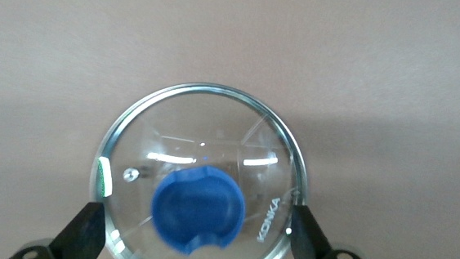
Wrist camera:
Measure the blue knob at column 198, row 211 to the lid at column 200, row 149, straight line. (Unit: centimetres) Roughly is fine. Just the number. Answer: 6
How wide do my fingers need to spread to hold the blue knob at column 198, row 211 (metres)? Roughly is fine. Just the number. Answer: 0.06
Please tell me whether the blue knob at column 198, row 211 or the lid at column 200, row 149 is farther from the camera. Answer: lid
